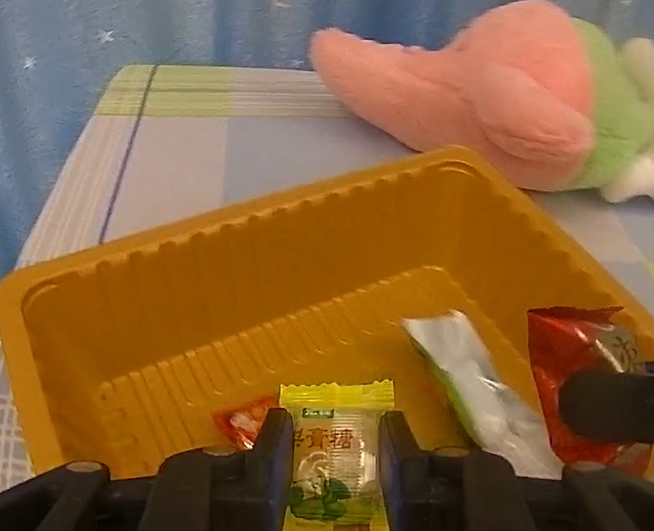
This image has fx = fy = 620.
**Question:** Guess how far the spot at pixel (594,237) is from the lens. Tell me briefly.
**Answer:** Roughly 42.2 cm.

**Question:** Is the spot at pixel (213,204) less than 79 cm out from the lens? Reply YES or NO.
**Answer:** YES.

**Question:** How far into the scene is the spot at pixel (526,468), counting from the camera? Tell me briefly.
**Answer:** Maybe 26.0 cm.

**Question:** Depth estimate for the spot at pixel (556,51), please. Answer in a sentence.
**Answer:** It's roughly 37.8 cm from the lens.

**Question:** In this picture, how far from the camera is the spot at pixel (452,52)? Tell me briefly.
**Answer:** Somewhere near 41.7 cm.

